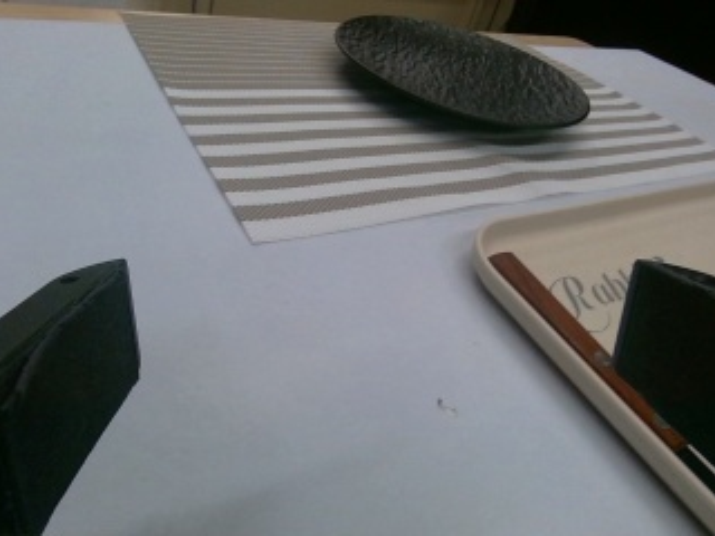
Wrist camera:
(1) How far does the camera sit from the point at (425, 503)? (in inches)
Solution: 5.7 inches
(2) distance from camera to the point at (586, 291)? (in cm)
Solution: 23.9 centimetres
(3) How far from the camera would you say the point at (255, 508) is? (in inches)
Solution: 5.2 inches
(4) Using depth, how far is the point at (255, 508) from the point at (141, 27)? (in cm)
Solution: 36.3 centimetres
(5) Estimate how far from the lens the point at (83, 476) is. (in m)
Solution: 0.126 metres
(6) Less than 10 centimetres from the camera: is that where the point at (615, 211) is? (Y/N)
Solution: N
